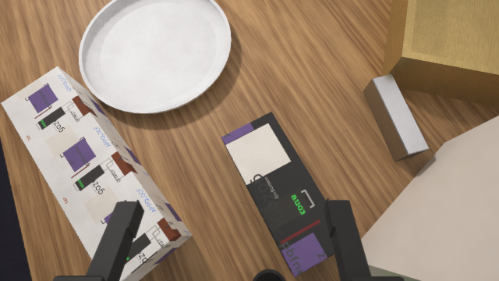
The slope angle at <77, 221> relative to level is 0°.
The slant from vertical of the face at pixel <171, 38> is 90°.
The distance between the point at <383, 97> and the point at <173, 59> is 9.7 inches.
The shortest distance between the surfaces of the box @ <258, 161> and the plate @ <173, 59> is 2.6 inches.
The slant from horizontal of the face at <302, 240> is 0°.
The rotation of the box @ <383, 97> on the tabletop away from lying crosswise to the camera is 75°.
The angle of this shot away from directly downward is 19°.
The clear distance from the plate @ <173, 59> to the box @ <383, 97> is 6.4 inches.
